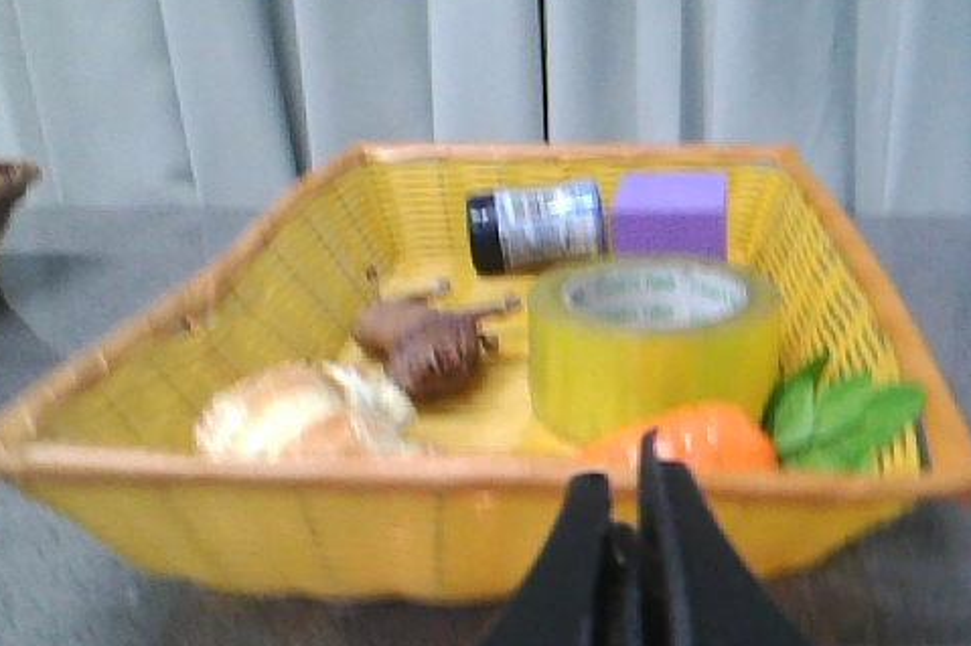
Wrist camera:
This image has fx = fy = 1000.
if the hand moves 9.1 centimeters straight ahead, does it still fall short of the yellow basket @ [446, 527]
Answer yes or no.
Yes
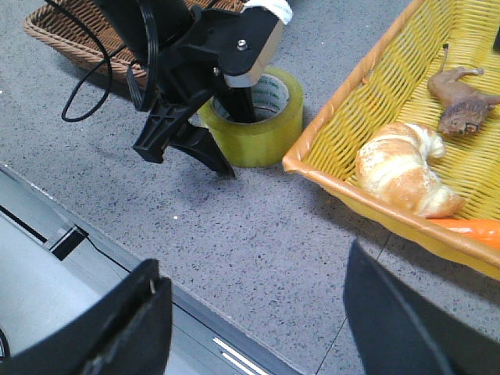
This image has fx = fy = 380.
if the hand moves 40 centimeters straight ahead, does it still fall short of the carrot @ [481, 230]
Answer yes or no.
No
